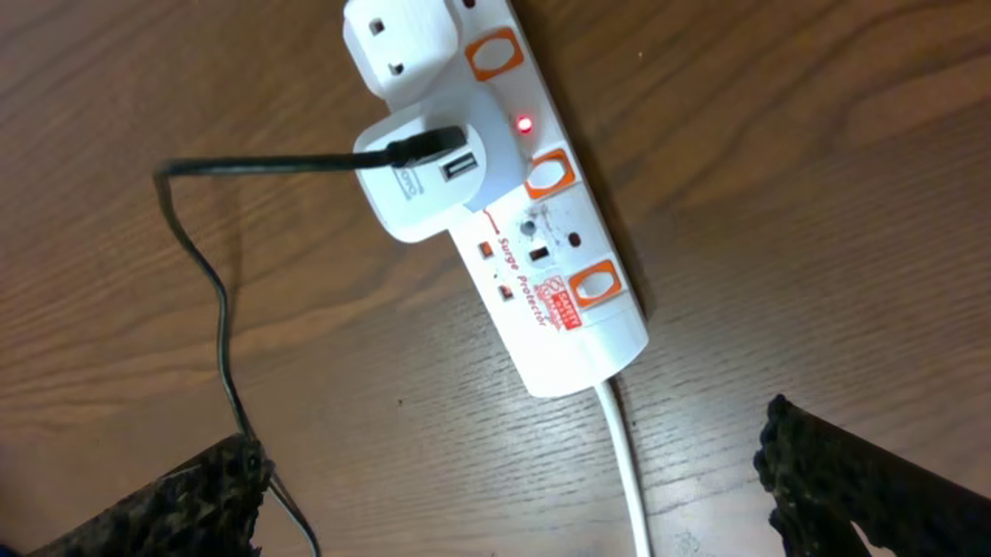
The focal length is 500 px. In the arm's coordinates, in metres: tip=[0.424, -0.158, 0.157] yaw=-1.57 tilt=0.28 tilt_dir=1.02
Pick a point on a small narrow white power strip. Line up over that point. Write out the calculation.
Small narrow white power strip: pixel (442, 56)
Going straight down, the gripper lands at: (567, 266)
Offset right in the image ≈ -0.055 m
Offset up in the image ≈ 0.089 m
Image right, in the arm's axes = (cos(yaw), sin(yaw)) = (cos(-1.57), sin(-1.57)) = (0.001, -1.000)
Image up, in the arm's axes = (-sin(yaw), cos(yaw)) = (1.000, 0.001)
Move = offset right × image right + offset up × image up = -0.055 × (0.001, -1.000) + 0.089 × (1.000, 0.001) = (0.089, 0.055) m
Target = tip + move = (0.424, -0.158) + (0.089, 0.055) = (0.513, -0.103) m
Distance to move = √(0.089² + 0.055²) = 0.105 m
Lined up before the move (within 0.02 m)? 0.105 ≥ 0.02, so no
